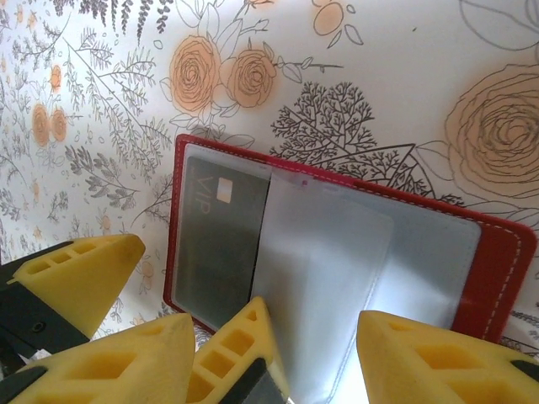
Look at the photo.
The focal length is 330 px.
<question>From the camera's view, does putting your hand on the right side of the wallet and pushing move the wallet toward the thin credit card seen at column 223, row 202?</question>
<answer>yes</answer>
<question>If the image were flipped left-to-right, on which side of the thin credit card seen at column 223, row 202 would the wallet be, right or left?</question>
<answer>left</answer>
